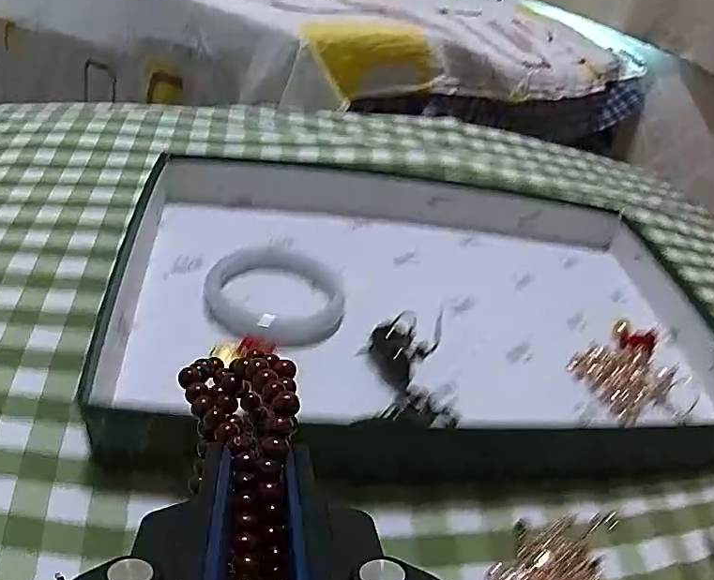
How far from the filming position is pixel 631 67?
1509 mm

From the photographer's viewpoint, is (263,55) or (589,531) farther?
(263,55)

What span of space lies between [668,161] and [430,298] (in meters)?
1.684

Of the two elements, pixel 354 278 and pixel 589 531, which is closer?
pixel 589 531

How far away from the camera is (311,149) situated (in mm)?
454

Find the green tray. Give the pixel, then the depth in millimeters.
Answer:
(447, 453), 202 millimeters

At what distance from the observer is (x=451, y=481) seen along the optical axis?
21.8 centimetres

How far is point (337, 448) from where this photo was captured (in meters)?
0.193

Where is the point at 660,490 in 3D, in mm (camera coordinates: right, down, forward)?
(145, 89, 233)

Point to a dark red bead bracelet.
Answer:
(254, 542)

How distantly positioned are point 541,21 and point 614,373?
145.5cm

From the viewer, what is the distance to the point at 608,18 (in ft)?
4.894

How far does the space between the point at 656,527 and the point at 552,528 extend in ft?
0.187

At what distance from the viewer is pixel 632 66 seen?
60.00 inches

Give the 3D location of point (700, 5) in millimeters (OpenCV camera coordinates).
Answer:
(1031, -819, 1312)

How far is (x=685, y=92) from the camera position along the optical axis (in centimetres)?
150.9

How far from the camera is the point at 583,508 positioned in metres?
0.218

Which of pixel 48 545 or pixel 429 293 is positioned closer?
pixel 48 545

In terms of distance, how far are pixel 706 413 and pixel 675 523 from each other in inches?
3.61
